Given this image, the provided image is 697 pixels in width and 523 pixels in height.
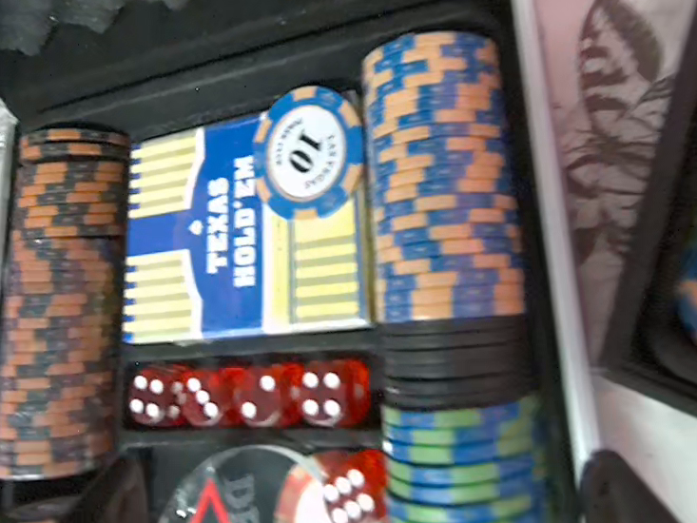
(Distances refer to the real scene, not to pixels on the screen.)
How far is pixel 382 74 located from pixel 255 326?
85 mm

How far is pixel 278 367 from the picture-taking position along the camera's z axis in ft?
0.69

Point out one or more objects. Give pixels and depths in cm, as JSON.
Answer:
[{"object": "silver case", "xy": [544, 162], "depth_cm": 16.1}]

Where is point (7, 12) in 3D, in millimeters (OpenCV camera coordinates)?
(-115, -78, 208)

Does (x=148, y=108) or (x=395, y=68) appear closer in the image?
(x=395, y=68)

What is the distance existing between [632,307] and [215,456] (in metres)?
0.13

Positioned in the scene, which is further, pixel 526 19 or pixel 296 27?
pixel 296 27

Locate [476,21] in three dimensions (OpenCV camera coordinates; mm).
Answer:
(36, -62, 168)

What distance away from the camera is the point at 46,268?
22.4cm

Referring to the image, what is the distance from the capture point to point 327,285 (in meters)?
0.20

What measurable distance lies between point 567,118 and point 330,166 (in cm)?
7.4

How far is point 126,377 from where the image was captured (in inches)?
9.23

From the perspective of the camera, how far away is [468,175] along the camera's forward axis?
161 millimetres

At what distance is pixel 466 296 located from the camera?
15.8cm

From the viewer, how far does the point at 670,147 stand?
148mm

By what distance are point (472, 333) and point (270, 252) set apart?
7.5 centimetres

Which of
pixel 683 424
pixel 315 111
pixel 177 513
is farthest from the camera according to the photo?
pixel 177 513

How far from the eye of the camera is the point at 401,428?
16.5 cm
